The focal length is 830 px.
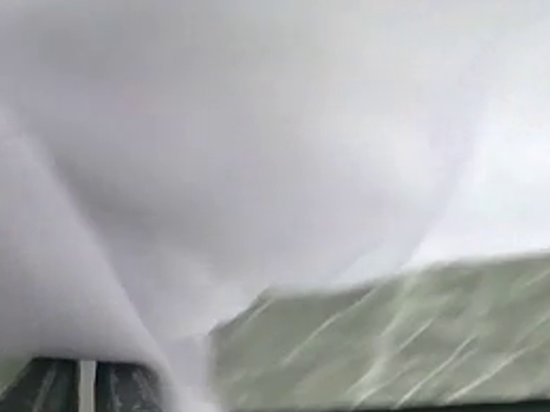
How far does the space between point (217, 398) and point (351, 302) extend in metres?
0.047

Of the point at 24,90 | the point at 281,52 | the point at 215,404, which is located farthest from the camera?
the point at 215,404

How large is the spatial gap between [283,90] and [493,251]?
0.322ft

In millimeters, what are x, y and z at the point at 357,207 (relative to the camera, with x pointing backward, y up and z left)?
(-205, 0, -19)

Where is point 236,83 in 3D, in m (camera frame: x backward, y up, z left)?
(-0.168, 0.024, 0.008)

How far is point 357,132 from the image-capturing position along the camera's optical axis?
190mm

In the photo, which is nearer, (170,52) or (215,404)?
(170,52)

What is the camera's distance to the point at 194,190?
0.180 meters

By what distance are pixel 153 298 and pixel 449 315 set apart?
10.5cm

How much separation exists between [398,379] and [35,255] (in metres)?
0.145

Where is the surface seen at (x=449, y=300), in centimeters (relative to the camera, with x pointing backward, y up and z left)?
(-25.4, -2.8, -4.9)

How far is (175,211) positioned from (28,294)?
0.036 m

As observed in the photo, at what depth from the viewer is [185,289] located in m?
0.195

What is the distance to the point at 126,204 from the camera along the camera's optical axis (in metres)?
0.174

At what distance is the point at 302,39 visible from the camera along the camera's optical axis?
6.62 inches

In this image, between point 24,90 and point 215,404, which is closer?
point 24,90

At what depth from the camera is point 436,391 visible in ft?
0.945

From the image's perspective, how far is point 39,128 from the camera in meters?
0.154

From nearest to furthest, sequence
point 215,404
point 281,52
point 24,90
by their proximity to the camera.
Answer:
point 24,90
point 281,52
point 215,404

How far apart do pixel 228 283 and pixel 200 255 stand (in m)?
0.013

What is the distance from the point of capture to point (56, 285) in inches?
6.72

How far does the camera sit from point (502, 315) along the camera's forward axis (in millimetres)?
272

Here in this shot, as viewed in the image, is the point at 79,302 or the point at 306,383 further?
the point at 306,383
